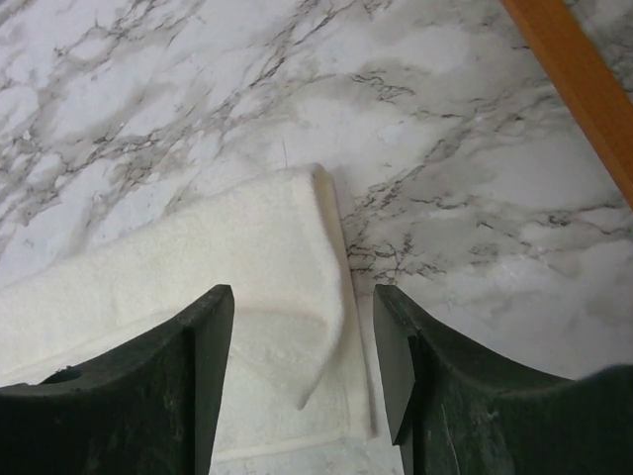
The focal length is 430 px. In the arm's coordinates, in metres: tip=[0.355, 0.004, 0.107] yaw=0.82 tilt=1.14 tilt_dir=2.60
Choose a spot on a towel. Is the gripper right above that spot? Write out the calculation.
Towel: at (254, 237)
Going straight down, the gripper lands at: (380, 307)
Error right in the picture: about -0.078 m
Error up in the picture: about 0.045 m
Picture right, in the arm's axes = (cos(yaw), sin(yaw)) = (cos(0.82), sin(0.82)) = (0.682, 0.731)
Picture up, in the arm's axes = (-sin(yaw), cos(yaw)) = (-0.731, 0.682)
Move = error right * picture right + error up * picture up = -0.078 * (0.682, 0.731) + 0.045 * (-0.731, 0.682) = (-0.086, -0.026) m
Target = tip + move = (0.355, 0.004) + (-0.086, -0.026) = (0.269, -0.022) m
Distance to move = sqrt((-0.086)^2 + (-0.026)^2) = 0.090 m
Lined up (within 0.02 m)? 0.090 >= 0.02, so no
